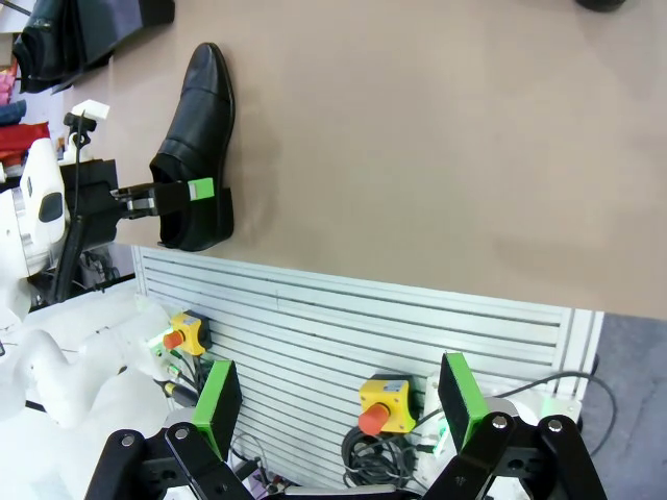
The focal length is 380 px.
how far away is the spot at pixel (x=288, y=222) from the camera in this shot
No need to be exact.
0.45 meters
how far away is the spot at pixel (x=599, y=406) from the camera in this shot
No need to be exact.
1.06 meters
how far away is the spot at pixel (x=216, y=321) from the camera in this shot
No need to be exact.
0.81 meters
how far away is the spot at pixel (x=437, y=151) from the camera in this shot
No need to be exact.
0.34 meters
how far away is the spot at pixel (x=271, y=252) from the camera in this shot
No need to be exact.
0.48 meters
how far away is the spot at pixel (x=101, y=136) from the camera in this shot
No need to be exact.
0.66 meters
